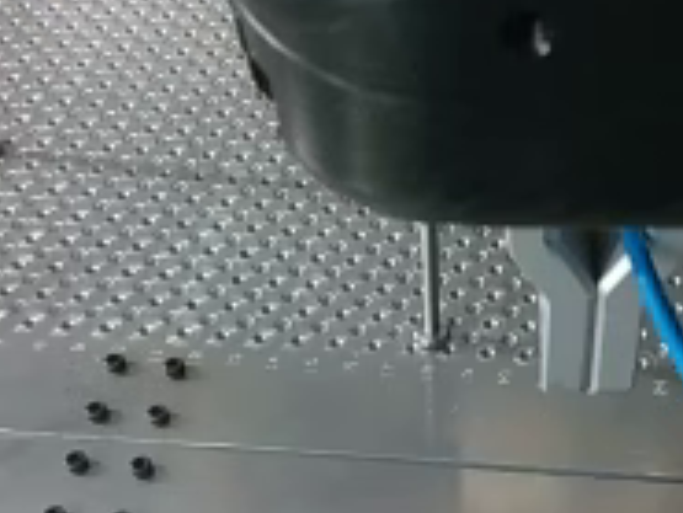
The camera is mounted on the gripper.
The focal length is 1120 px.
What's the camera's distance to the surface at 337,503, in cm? 53 cm.
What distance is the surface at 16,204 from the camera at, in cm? 68 cm.
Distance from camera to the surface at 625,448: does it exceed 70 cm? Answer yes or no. No.
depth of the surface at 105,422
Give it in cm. 57 cm.
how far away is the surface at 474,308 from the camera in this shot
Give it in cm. 60 cm.
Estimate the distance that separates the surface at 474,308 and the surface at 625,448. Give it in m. 0.12 m.
